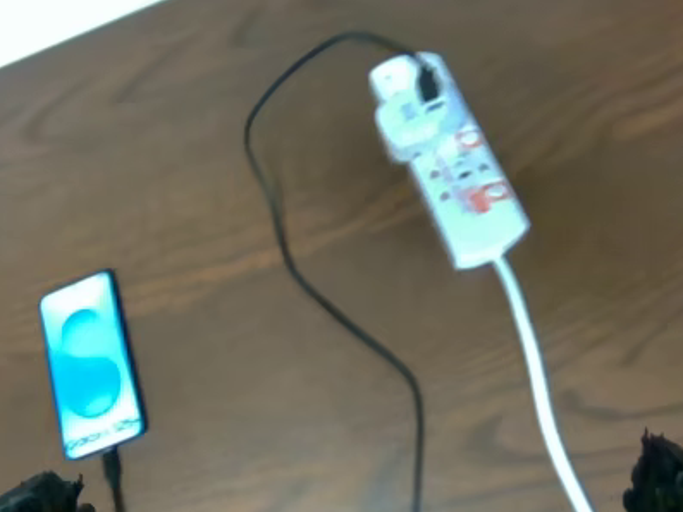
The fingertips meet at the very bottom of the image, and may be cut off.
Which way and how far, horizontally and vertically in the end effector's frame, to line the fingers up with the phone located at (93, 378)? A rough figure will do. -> The in-plane displacement from the gripper axis to the phone located at (93, 378) amounts to 21cm to the left and 19cm down.
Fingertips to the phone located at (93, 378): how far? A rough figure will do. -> The phone located at (93, 378) is located 45cm from the end effector's fingertips.
